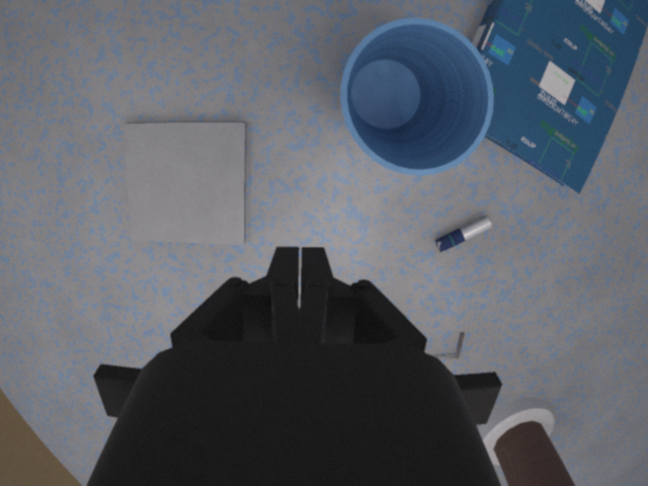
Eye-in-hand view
Operator: If I'm looking through this camera, how far away is the hex key at pixel [457, 352] in cm?
Robot: 33.4
Operator: Checking: how far is the spot at [118, 136] from my camera right now in cm?
Robot: 25.8
Operator: How much is the distance from the book at pixel [559, 77] to the hex key at pixel [457, 352] in cm?
Robot: 23.7
Operator: From where this photo was taken, how far away is the spot at [328, 154] in cm?
Robot: 27.1
